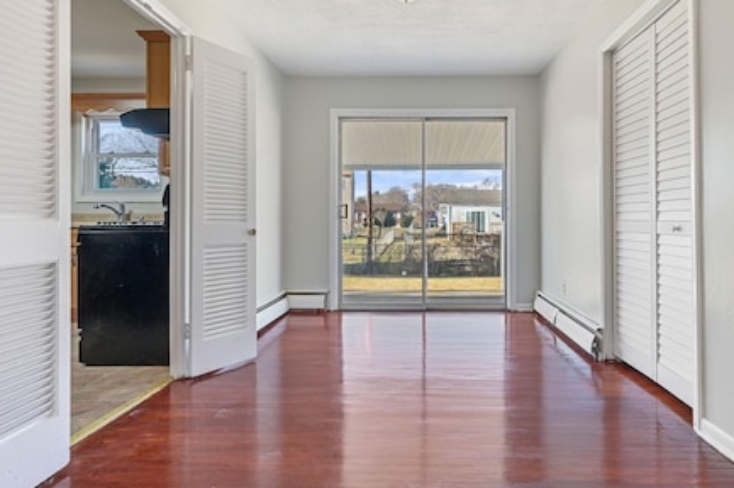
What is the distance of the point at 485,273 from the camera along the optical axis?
5803 millimetres

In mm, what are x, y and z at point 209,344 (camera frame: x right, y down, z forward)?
(-989, 637, 3485)

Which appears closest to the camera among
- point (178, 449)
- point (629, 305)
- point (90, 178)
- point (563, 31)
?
point (178, 449)

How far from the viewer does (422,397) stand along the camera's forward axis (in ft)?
9.64

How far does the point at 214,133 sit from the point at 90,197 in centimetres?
335

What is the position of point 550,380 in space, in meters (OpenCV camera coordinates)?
(1.13, 0.83, 3.15)

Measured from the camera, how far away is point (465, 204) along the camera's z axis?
5.73 m

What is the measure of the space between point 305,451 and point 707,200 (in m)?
2.06

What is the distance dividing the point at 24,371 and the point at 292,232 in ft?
12.4

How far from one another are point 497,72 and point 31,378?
473 centimetres

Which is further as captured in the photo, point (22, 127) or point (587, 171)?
point (587, 171)

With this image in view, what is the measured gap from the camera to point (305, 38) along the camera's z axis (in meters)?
4.46

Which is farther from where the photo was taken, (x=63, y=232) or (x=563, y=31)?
(x=563, y=31)

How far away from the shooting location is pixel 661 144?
2.81 meters

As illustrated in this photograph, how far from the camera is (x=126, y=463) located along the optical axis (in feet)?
7.47

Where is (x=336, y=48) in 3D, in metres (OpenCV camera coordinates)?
(-0.26, -1.77, 4.71)

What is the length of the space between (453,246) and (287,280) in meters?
1.85

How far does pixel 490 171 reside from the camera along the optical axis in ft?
18.6

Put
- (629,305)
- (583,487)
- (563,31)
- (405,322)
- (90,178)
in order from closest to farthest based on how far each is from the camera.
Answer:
(583,487)
(629,305)
(563,31)
(405,322)
(90,178)

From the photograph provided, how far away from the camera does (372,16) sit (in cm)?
389

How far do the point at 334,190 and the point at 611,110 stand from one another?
303cm

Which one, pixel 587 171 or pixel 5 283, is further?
pixel 587 171

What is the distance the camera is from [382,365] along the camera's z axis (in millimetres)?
3637
